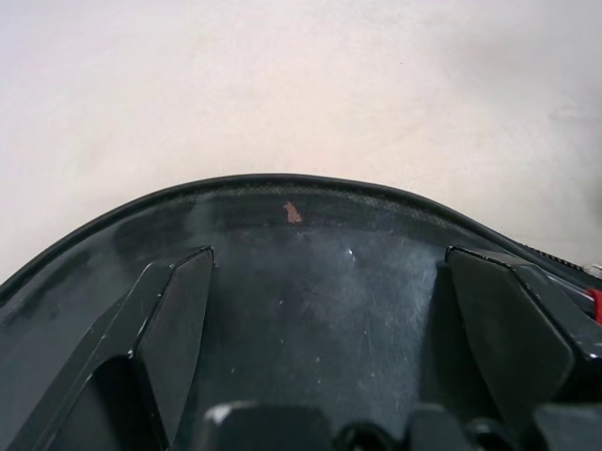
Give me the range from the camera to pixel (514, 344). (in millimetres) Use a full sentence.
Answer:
Relative to the camera, pixel (514, 344) sits at a depth of 71 millimetres.
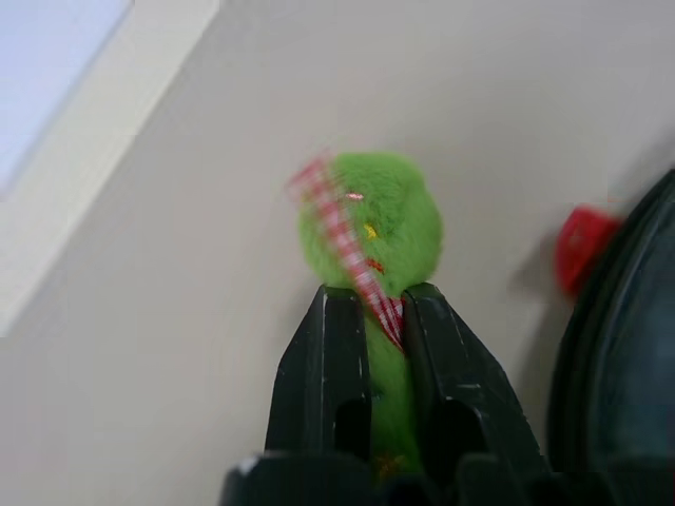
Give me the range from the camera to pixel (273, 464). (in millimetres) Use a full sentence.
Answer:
Relative to the camera, pixel (273, 464) sits at a depth of 57 millimetres.
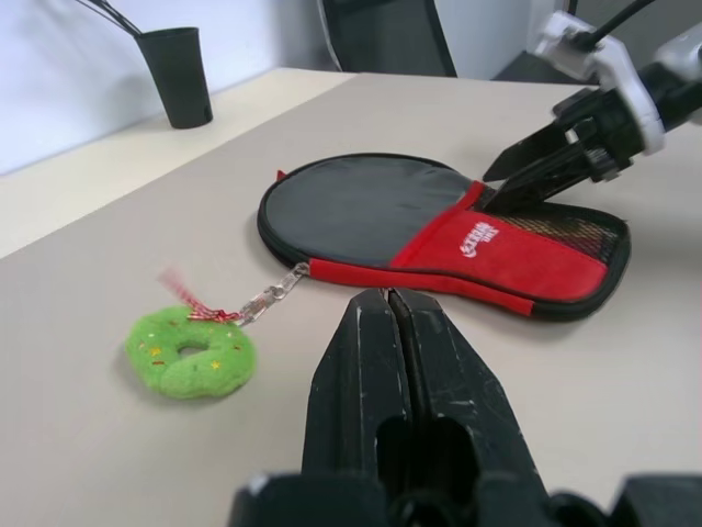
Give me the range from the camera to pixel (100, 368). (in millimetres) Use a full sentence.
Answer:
Relative to the camera, pixel (100, 368) sits at a depth of 235 millimetres.
